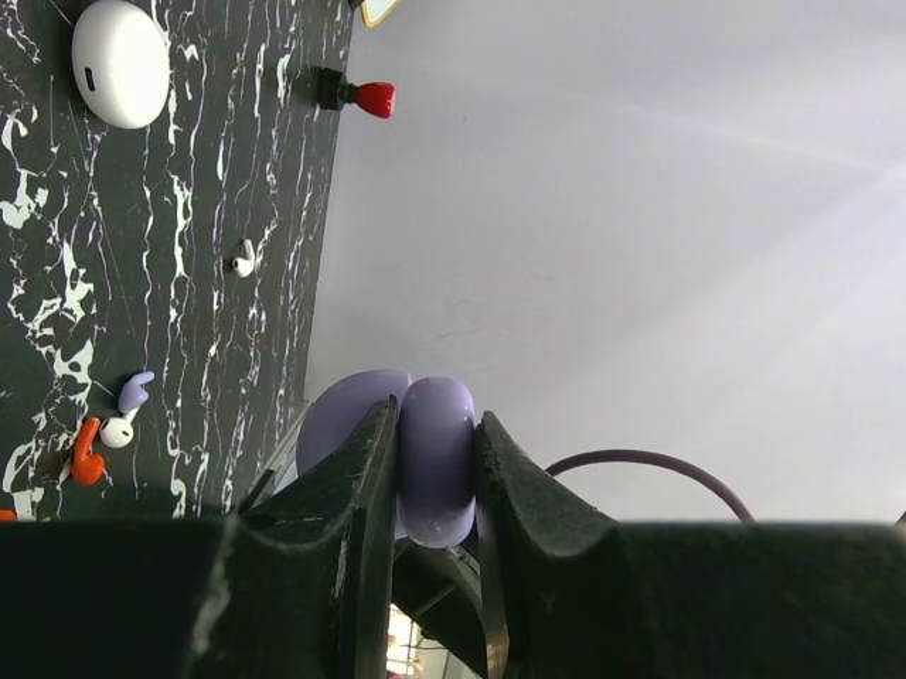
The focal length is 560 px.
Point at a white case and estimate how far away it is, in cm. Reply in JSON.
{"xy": [119, 64], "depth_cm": 22.0}
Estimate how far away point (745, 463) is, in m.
0.836
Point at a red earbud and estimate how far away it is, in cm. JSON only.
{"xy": [87, 453], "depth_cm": 27.5}
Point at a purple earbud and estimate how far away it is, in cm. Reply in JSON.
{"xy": [133, 392], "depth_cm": 30.3}
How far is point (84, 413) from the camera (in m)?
0.273
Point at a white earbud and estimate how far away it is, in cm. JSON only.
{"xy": [118, 432], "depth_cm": 29.1}
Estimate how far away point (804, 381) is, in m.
0.795
